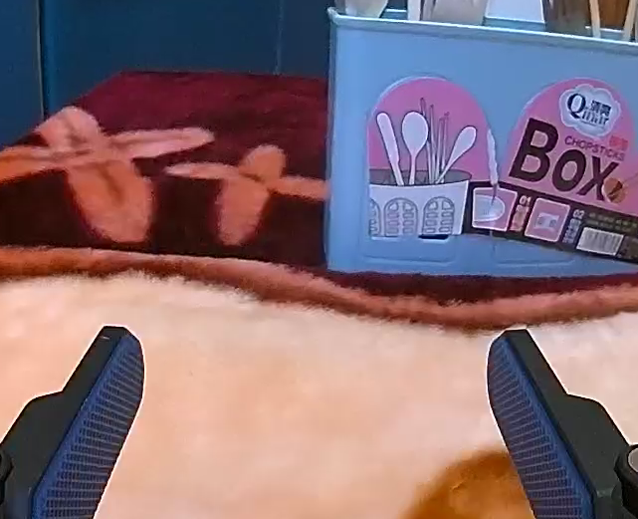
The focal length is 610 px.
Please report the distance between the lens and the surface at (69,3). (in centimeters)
66.6 centimeters.
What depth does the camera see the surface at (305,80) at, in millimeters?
544 millimeters.
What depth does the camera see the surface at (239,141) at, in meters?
0.398 meters.
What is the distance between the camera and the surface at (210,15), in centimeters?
87.5 centimeters.
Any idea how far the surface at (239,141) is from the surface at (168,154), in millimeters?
51 millimeters.
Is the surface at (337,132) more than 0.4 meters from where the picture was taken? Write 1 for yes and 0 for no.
0
